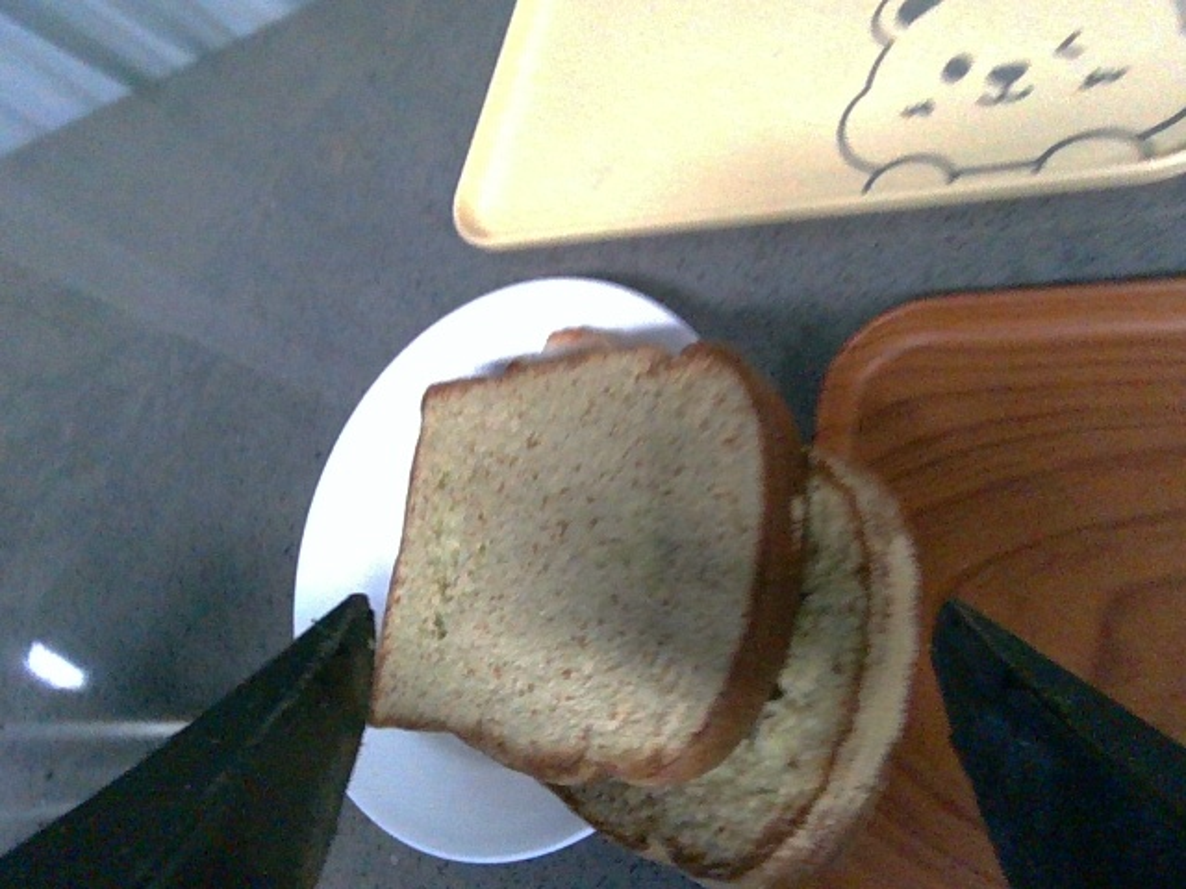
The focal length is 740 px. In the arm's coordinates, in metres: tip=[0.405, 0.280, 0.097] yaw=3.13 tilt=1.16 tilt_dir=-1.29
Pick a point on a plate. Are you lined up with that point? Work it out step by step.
Plate: pixel (447, 801)
Where the gripper would land, going straight down: (823, 717)
Gap right in the image ≈ -0.139 m
Gap up in the image ≈ -0.007 m
Image right, in the arm's axes = (cos(yaw), sin(yaw)) = (cos(3.13), sin(3.13)) = (-1.000, 0.012)
Image up, in the arm's axes = (-sin(yaw), cos(yaw)) = (-0.012, -1.000)
Move = gap right × image right + gap up × image up = -0.139 × (-1.000, 0.012) + (-0.007) × (-0.012, -1.000) = (0.139, 0.005) m
Target = tip + move = (0.405, 0.280) + (0.139, 0.005) = (0.544, 0.285) m
Distance to move = √(0.139² + 0.005²) = 0.139 m
Lined up (within 0.02 m)? 0.139 ≥ 0.02, so no
